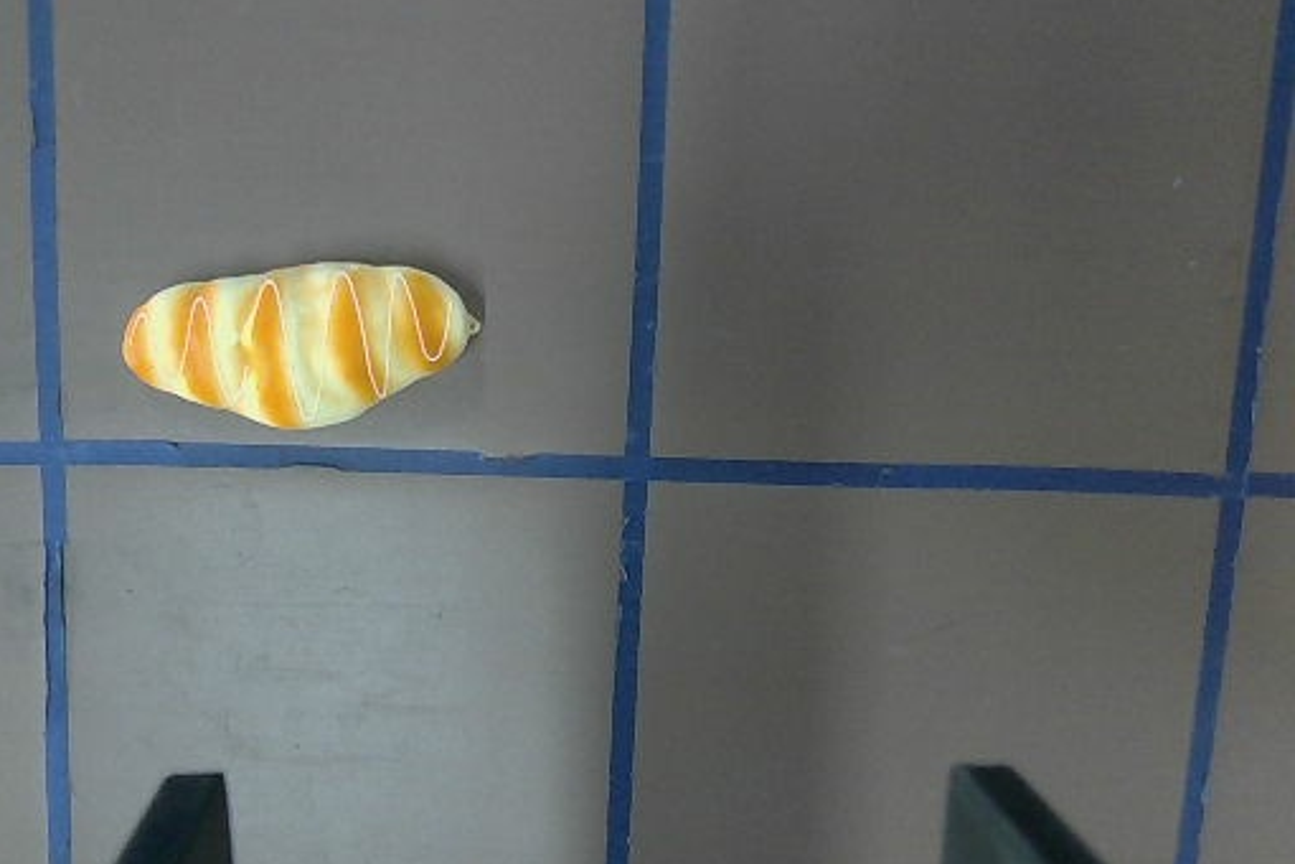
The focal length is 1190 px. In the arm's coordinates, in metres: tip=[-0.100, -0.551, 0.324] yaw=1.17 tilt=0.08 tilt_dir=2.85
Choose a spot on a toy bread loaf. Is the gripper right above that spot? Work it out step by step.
Toy bread loaf: pixel (298, 344)
Where the gripper would land: (557, 493)
Offset right in the picture ≈ -0.096 m
Offset up in the picture ≈ 0.063 m
Picture right, in the arm's axes = (cos(yaw), sin(yaw)) = (cos(1.17), sin(1.17)) = (0.390, 0.921)
Picture up, in the arm's axes = (-sin(yaw), cos(yaw)) = (-0.921, 0.390)
Move = offset right · picture right + offset up · picture up = -0.096 · (0.390, 0.921) + 0.063 · (-0.921, 0.390) = (-0.095, -0.064) m
Goal = tip + move = (-0.100, -0.551) + (-0.095, -0.064) = (-0.195, -0.615) m
Length of the move = √((-0.095)² + (-0.064)²) = 0.115 m
Lined up (within 0.02 m)? 0.115 ≥ 0.02, so no
